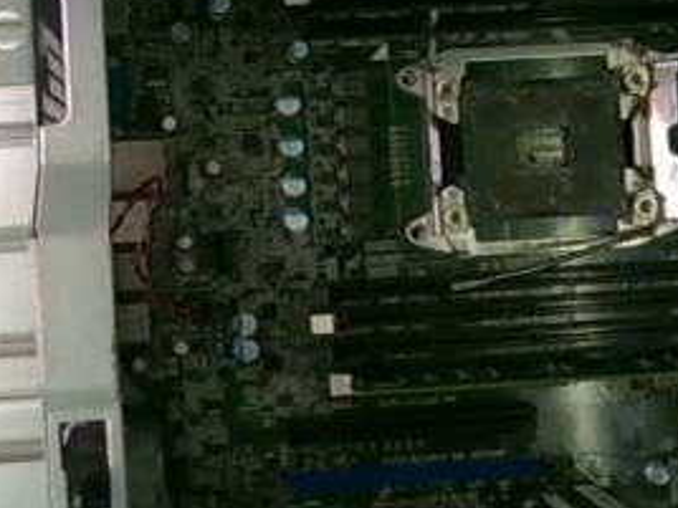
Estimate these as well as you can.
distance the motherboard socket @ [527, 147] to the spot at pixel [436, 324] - 0.072 m
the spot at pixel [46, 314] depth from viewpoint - 0.206 m
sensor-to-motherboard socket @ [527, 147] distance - 0.375 m
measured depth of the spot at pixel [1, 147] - 0.365 m
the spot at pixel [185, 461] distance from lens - 0.362 m
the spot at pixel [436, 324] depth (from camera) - 0.373 m
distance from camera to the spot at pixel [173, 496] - 0.361 m
